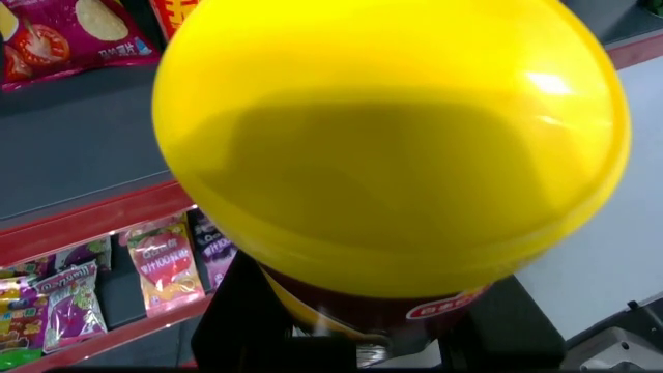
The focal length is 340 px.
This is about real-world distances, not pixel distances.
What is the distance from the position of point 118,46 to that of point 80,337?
53.6cm

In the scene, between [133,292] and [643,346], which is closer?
[643,346]

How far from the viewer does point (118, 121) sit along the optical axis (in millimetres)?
372

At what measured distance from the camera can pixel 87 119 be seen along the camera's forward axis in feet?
1.218

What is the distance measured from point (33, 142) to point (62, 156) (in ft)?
0.136

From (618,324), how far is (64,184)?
2.072 ft

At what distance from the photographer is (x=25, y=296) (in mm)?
638

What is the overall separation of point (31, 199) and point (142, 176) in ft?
0.322

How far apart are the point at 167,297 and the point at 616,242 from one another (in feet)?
2.486

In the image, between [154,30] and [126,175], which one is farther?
[154,30]

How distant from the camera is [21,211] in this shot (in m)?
0.307

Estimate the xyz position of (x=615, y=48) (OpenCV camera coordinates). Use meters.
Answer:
(0.415, -0.213, 0.498)

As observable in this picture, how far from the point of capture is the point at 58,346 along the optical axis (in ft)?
1.999

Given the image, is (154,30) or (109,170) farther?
(154,30)

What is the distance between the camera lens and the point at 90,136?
35.9 cm

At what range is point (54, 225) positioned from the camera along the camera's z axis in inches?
12.39

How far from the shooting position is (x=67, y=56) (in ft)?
1.224

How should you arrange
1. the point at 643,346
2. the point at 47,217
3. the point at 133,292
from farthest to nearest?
the point at 133,292 → the point at 643,346 → the point at 47,217

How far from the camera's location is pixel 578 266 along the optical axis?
459mm

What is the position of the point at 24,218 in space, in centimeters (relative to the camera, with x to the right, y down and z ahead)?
(-28.1, 2.3, 30.5)

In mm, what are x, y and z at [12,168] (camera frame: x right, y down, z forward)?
(-317, -24, 332)

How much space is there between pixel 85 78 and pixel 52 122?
7.2cm

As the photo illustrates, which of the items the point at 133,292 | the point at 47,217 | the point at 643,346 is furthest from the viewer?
the point at 133,292
